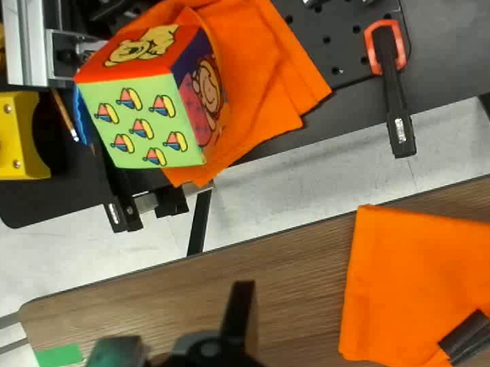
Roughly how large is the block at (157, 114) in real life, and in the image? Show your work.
Actual span ≈ 11.5 cm
Endpoints: (135, 30), (171, 167)
Span in the image = √((171 - 135)² + (167 - 30)²) = 142 px
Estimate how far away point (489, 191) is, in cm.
43.3
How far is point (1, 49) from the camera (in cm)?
46.3
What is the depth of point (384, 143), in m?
1.12
